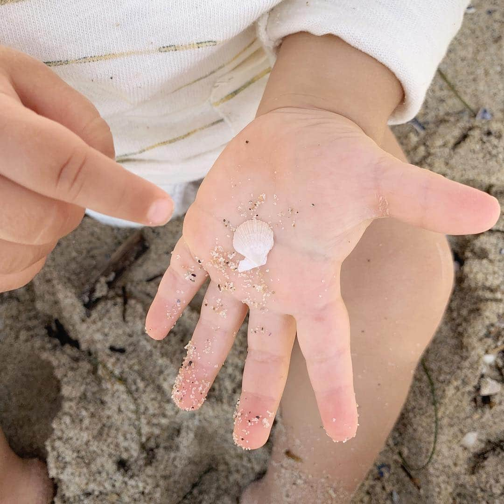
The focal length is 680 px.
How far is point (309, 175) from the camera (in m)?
0.189
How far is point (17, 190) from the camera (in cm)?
16.5
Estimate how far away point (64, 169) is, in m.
0.158
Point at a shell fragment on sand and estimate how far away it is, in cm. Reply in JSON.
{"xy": [253, 243], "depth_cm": 19.2}
